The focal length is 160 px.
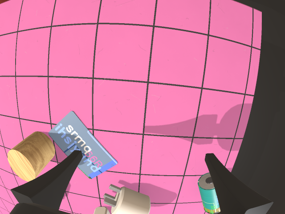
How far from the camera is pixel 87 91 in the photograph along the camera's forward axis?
0.167m

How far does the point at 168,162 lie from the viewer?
189mm

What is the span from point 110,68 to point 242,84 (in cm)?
15.1

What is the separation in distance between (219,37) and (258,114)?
1.137 meters

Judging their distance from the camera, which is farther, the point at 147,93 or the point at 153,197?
the point at 153,197

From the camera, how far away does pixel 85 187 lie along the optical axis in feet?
0.672

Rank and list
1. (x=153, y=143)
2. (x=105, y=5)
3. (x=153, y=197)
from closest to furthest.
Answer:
1. (x=105, y=5)
2. (x=153, y=143)
3. (x=153, y=197)

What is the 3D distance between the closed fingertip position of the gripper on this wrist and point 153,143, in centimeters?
6.1

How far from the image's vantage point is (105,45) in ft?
0.502

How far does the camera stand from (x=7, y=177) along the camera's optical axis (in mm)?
216

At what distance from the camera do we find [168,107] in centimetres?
16.9

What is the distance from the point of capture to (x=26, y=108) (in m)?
0.174

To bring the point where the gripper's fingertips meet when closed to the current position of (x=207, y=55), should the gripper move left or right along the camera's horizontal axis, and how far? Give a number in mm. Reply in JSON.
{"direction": "right", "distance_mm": 69}

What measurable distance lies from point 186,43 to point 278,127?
1.412m

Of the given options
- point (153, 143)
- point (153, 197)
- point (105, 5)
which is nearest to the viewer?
point (105, 5)

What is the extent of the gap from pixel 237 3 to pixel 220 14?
32 millimetres

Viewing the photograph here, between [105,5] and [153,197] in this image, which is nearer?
[105,5]

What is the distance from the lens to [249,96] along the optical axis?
0.163m

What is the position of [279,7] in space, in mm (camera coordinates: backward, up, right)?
(-726, 782, 1043)

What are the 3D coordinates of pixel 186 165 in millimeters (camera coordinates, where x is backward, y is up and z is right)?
(-190, -75, 56)

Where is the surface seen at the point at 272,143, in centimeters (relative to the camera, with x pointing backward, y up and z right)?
(-103.2, -32.2, 112.9)

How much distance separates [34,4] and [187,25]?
0.190 m

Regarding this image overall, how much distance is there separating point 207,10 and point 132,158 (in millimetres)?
193

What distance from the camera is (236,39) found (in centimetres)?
14.6

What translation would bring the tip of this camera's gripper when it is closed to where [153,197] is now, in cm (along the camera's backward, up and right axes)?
(-8.5, -9.3, 1.5)

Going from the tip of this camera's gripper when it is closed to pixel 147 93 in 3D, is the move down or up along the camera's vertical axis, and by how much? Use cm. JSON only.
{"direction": "up", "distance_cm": 5.4}
